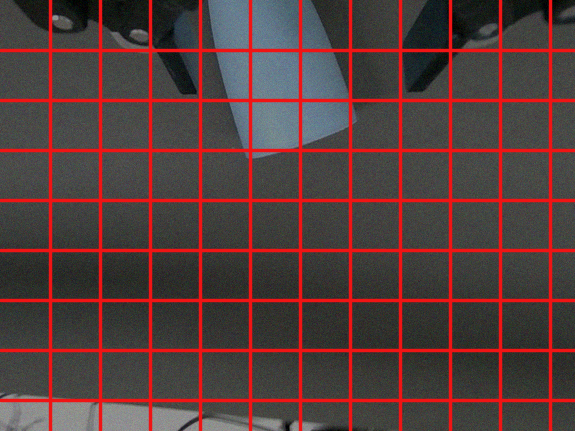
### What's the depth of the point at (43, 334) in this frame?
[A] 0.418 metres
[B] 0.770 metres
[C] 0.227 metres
A

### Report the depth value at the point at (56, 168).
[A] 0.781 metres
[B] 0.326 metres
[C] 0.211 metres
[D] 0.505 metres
B

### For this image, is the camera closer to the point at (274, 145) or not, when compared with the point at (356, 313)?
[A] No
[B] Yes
B

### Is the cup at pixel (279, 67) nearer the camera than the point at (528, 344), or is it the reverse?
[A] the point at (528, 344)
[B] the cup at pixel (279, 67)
B

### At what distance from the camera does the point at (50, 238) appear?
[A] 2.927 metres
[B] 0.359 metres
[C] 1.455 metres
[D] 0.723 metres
B

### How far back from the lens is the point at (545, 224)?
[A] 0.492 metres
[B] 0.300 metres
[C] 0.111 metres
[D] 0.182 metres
B

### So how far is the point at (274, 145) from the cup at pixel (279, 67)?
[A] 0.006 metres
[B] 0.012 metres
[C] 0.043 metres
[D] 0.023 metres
C

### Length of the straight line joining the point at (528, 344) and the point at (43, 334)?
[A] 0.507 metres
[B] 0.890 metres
A

